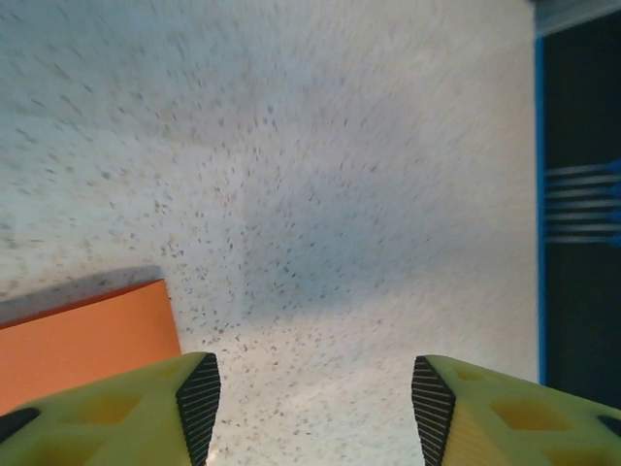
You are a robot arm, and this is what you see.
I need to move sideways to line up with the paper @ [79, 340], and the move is 4.3 inches left.
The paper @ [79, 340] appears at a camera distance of 6.7 inches.
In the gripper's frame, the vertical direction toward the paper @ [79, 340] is down.
